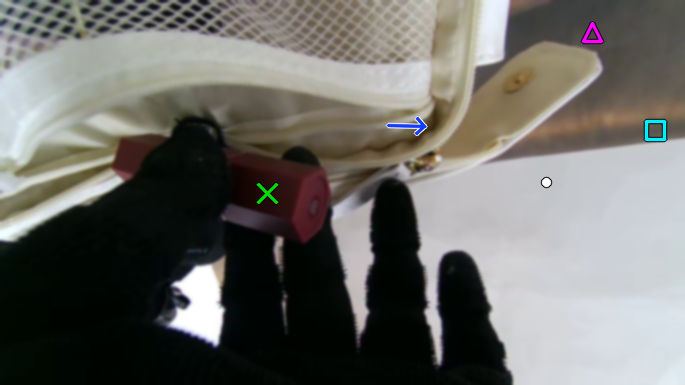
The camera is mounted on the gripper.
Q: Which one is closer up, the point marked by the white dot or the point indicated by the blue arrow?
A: The point indicated by the blue arrow.
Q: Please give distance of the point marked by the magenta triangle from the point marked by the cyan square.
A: 12.9 centimeters.
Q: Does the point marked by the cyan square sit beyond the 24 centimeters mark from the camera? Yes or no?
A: Yes.
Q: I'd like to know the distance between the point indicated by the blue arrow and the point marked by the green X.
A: 6.6 centimeters.
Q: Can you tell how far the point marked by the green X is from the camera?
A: 9.5 centimeters.
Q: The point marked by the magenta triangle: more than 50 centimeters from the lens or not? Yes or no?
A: No.
